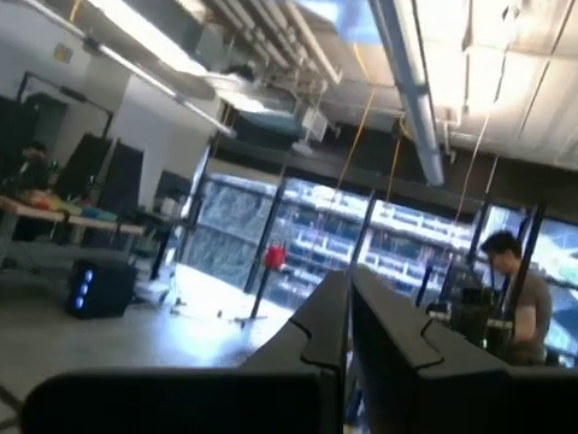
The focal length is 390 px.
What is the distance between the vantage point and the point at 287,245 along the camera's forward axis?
5.343 m

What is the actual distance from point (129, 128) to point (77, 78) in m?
0.711

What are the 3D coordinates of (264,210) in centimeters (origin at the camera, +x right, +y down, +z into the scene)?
(-33.3, -9.2, 550.8)

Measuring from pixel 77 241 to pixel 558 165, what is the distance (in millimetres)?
5249

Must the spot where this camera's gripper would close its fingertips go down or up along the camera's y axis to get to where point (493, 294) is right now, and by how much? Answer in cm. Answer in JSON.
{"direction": "down", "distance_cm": 16.4}

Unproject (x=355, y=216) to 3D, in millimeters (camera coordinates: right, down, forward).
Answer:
(899, -8, 5166)

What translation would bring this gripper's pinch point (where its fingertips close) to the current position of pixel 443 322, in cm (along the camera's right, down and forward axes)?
(32.7, 21.4, 73.3)

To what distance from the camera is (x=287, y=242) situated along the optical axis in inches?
210.59

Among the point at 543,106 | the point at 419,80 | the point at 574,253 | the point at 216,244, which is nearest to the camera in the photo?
the point at 419,80

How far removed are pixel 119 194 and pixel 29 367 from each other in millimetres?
2070

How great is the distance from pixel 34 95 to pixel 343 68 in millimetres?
3100

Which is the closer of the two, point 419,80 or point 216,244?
point 419,80

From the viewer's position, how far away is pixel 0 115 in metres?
3.885

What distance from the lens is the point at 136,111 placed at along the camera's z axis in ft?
15.621

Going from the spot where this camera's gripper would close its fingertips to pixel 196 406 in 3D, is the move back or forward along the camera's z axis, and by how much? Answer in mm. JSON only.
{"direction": "back", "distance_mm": 73}

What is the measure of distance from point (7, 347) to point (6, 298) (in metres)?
0.975

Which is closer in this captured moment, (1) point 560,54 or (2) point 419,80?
(2) point 419,80

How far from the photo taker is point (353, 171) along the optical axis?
5.279 metres

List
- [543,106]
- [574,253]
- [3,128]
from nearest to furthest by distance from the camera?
[543,106], [3,128], [574,253]

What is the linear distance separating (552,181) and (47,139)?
5.660m

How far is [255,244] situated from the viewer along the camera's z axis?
214.53 inches

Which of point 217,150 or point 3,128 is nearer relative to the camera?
point 3,128

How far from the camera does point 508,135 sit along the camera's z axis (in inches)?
163.75

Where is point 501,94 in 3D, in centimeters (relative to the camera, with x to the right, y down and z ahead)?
(198.2, -114.1, 349.2)

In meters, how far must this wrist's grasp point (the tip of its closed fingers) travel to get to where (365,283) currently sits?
0.015

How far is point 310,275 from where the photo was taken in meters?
5.191

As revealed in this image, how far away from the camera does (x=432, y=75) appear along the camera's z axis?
11.597 ft
